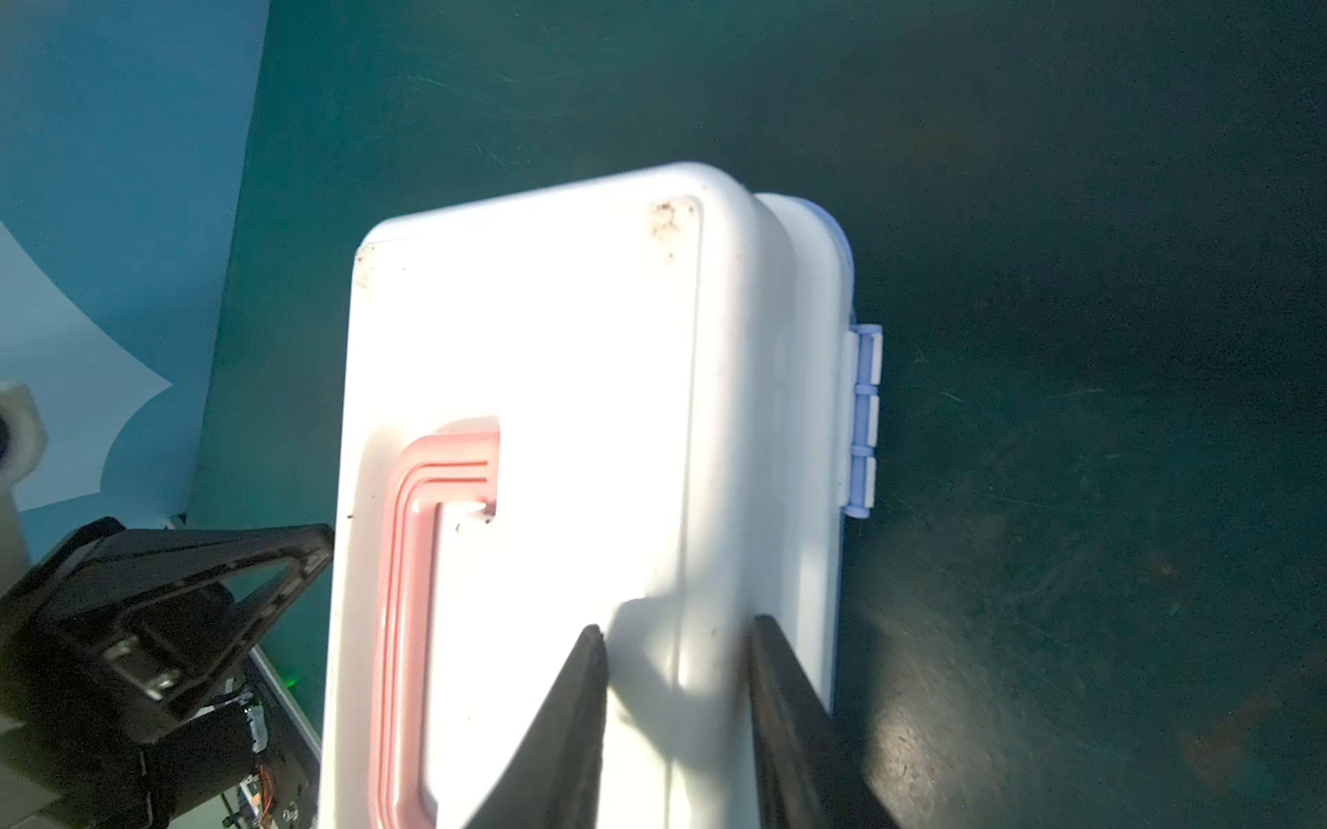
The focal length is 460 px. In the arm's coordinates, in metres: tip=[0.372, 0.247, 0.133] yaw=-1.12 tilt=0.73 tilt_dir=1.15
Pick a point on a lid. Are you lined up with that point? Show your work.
Lid: at (574, 323)
Spot straight below the gripper: (658, 659)
Offset right in the image ≈ -0.016 m
Offset up in the image ≈ 0.065 m
Image right, in the arm's axes = (cos(yaw), sin(yaw)) = (cos(-1.12), sin(-1.12)) = (0.436, -0.900)
Image up, in the arm's axes = (-sin(yaw), cos(yaw)) = (0.900, 0.436)
Move = offset right × image right + offset up × image up = -0.016 × (0.436, -0.900) + 0.065 × (0.900, 0.436) = (0.052, 0.043) m
Goal = tip + move = (0.372, 0.247) + (0.052, 0.043) = (0.424, 0.290) m
Distance to move = √(0.052² + 0.043²) = 0.067 m
Lined up (within 0.02 m)? 0.067 ≥ 0.02, so no
